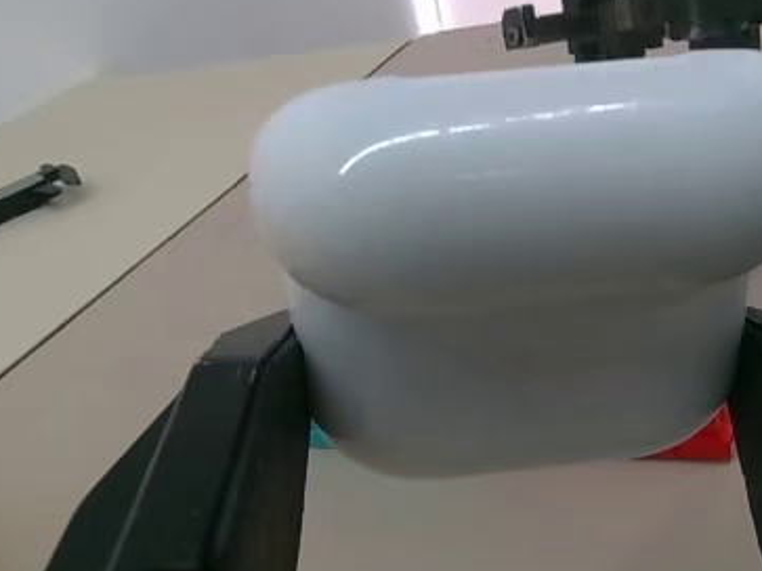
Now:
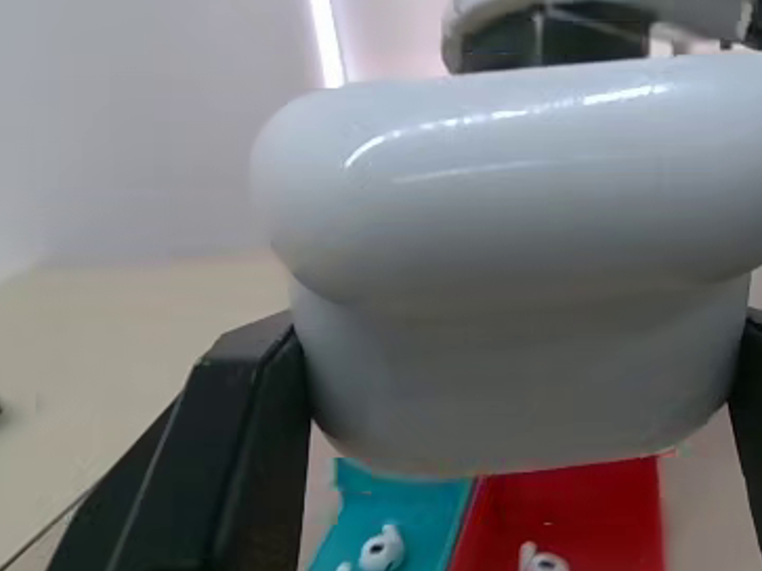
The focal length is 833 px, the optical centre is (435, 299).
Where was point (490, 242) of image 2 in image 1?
moved
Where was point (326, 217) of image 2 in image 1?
moved
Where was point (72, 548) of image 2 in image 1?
on the gripper
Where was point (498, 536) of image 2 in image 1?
hidden
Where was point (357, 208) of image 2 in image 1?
moved
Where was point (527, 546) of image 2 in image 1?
hidden
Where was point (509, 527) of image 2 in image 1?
hidden
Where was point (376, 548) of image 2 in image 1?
hidden
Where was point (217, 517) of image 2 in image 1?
on the gripper
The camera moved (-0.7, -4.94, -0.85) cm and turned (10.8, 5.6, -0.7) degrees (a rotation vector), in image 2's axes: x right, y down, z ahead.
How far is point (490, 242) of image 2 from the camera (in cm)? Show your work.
Match in image 1: it moved, so can't triangulate
Depth ≈ 7.4 cm
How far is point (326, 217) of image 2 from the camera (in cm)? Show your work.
Match in image 1: it moved, so can't triangulate
Depth ≈ 7.3 cm
